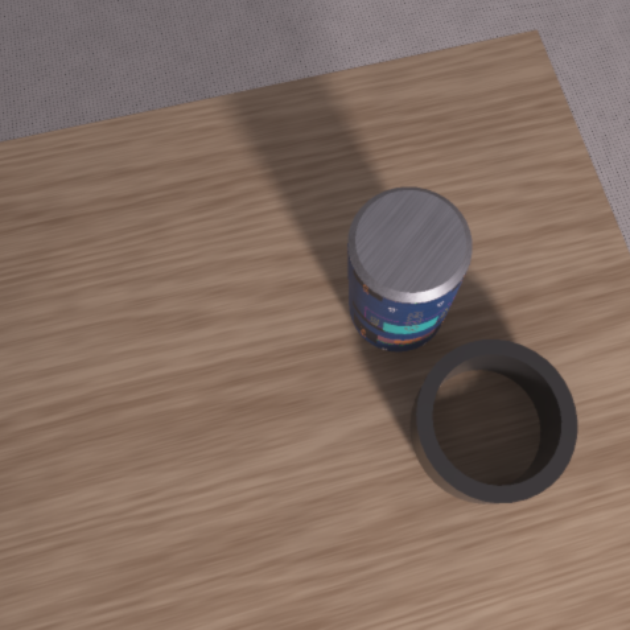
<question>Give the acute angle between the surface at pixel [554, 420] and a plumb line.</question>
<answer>about 0 degrees</answer>
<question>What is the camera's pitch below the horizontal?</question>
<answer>about 74 degrees</answer>
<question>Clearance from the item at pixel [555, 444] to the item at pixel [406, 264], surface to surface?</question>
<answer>about 18 millimetres</answer>
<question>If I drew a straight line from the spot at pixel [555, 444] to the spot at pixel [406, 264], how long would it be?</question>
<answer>about 149 millimetres</answer>
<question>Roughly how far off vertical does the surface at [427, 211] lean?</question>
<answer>about 90 degrees</answer>
